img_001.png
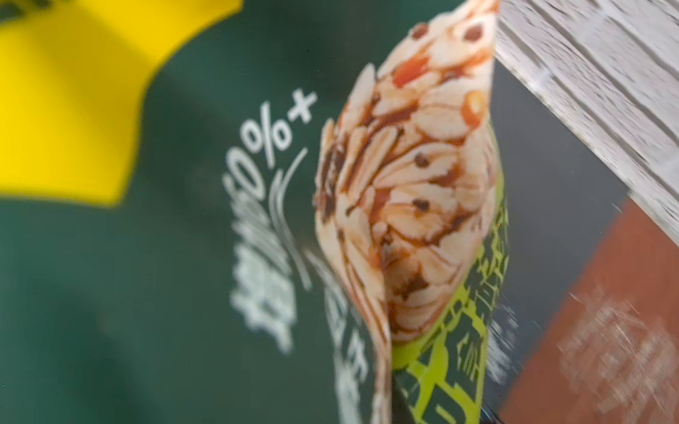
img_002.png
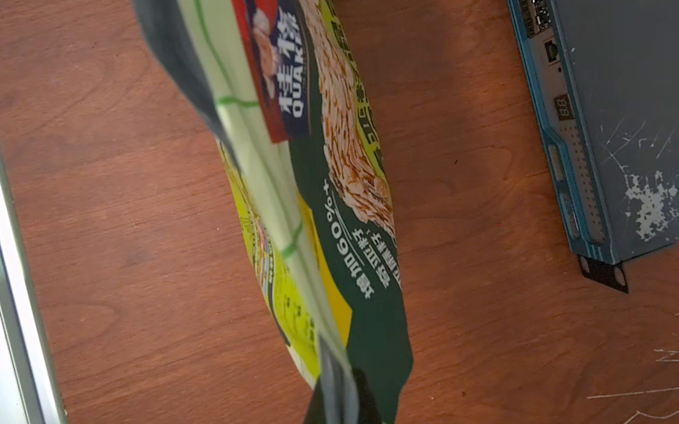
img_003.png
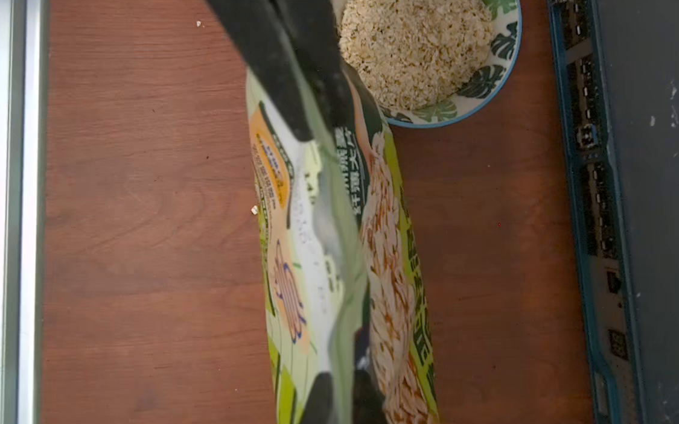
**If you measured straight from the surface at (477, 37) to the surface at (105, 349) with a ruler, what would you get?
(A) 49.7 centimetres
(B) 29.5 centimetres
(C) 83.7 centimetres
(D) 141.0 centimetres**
B

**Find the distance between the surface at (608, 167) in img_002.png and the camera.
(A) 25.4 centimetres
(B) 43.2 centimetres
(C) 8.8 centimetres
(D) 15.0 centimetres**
A

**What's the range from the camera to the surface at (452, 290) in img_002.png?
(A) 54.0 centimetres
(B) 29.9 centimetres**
B

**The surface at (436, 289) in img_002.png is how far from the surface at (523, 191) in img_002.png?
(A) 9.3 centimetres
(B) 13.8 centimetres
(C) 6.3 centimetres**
A

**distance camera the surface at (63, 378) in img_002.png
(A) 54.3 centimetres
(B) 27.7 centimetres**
B

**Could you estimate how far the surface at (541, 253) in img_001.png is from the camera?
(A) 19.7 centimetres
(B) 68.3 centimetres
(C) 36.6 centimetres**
C

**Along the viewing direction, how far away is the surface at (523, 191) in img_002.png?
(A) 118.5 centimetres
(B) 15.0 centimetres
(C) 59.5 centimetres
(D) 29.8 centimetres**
D

